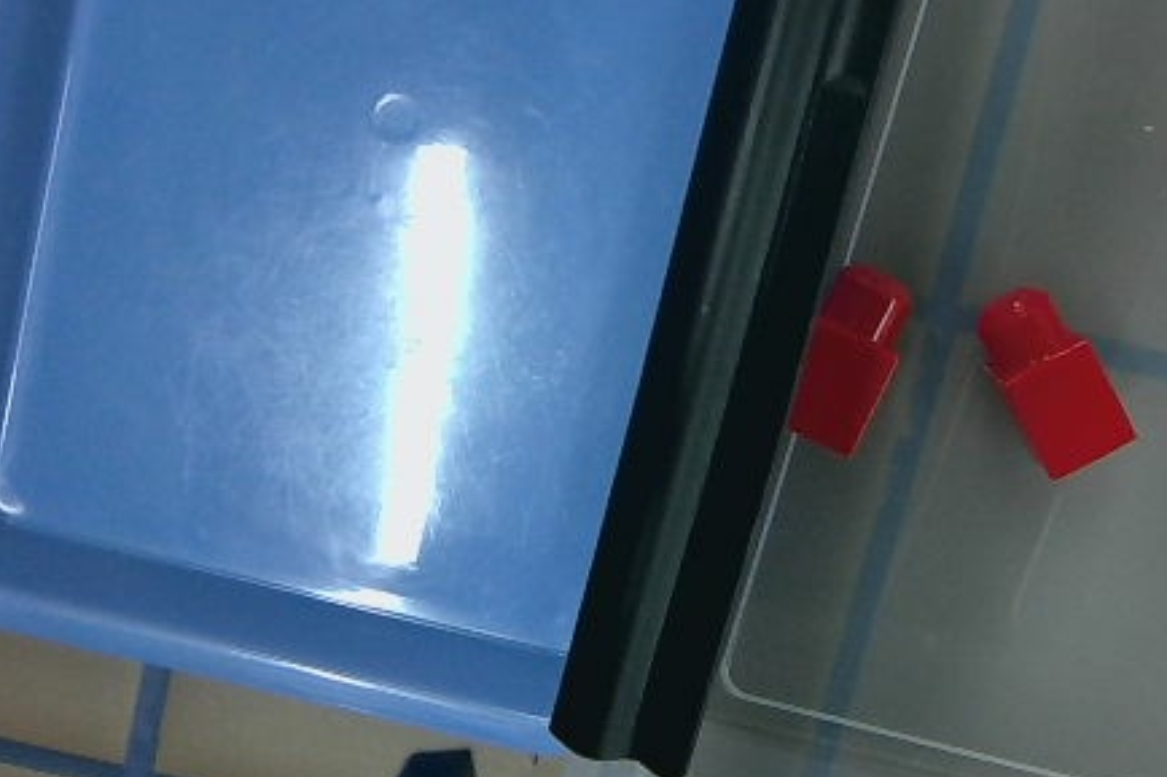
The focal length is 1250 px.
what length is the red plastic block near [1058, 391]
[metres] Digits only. 0.060
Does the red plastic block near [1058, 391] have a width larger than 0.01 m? yes
